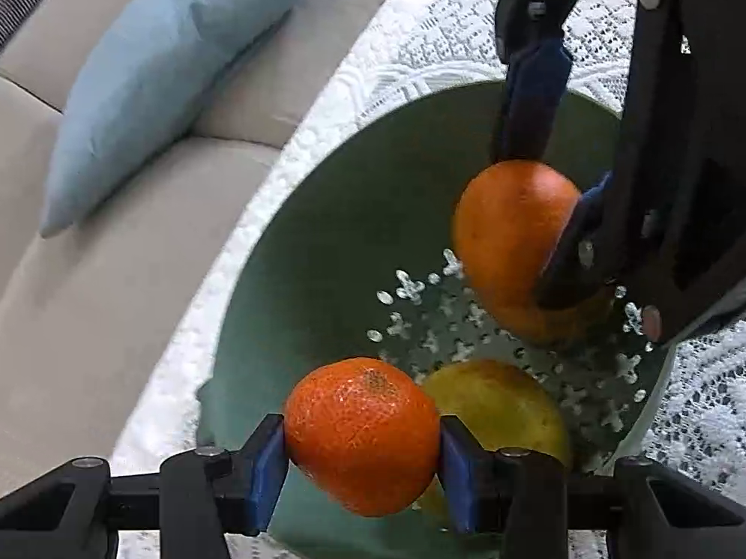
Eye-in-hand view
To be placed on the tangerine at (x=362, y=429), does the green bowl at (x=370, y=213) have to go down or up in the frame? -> Down.
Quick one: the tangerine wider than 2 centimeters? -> Yes.
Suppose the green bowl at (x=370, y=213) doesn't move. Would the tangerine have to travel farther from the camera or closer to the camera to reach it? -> Farther.
